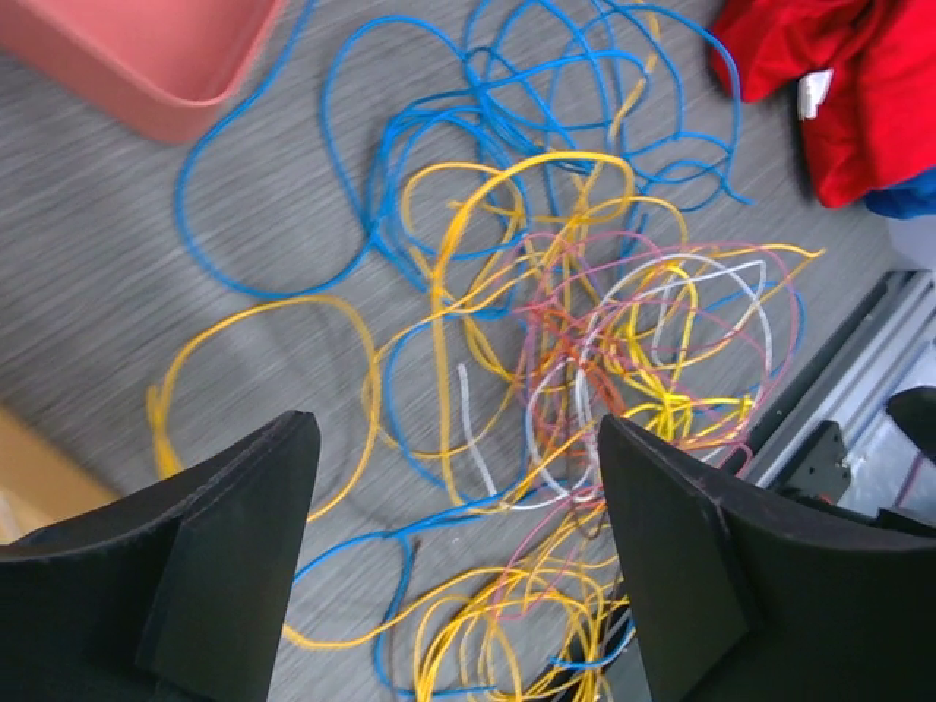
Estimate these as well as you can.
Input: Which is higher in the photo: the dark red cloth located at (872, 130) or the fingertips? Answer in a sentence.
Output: The dark red cloth located at (872, 130) is higher in the photo.
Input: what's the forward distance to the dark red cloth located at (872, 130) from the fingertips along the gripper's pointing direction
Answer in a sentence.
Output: In the gripper's forward direction, the gap from the tips to the dark red cloth located at (872, 130) measures 256 millimetres.
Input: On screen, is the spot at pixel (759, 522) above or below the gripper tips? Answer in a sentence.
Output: The spot at pixel (759, 522) appears below the gripper tips in the shot.
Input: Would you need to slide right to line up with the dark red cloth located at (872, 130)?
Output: yes
